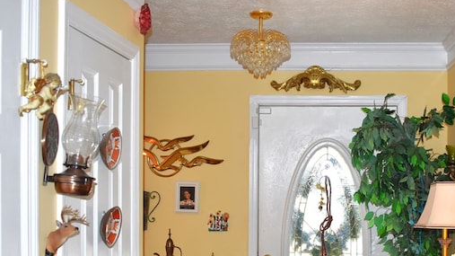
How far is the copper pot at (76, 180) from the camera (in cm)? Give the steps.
Opposite edges: (53, 181), (95, 181)
Real size ≈ 12.9 cm
Size in the image = 95 - 53 = 42 px
Focal length ≈ 620 px
Distance = focal length × real size / size in the image = 620 × 12.9 / 42 = 190.4 cm
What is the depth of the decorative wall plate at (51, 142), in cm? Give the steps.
Opposite edges: (50, 111), (50, 166)
Real size ≈ 16.5 cm
Size in the image = 166 - 111 = 55 px
Distance = focal length × real size / size in the image = 620 × 16.5 / 55 = 186.0 cm
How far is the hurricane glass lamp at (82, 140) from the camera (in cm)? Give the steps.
Opposite edges: (86, 97), (71, 196)
Real size ≈ 30.9 cm
Size in the image = √((86 - 71)² + (196 - 97)²) = 100 px
Distance = focal length × real size / size in the image = 620 × 30.9 / 100 = 191.6 cm
